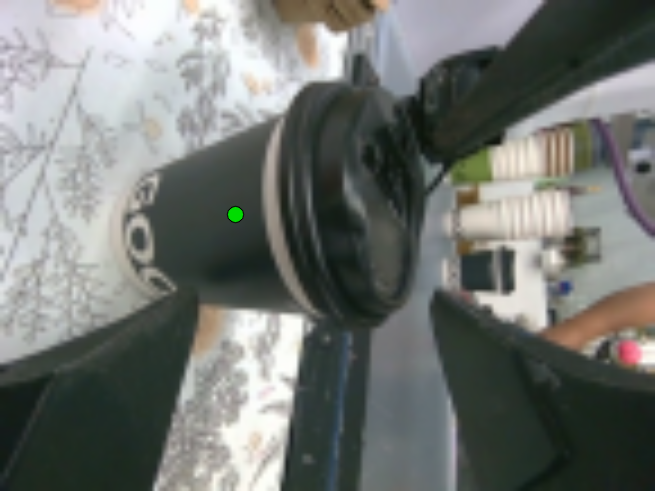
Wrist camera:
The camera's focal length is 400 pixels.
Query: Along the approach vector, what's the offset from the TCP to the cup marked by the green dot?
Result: That'd be 0.7 cm.
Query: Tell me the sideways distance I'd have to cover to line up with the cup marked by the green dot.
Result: Something like 2.5 cm to the left.
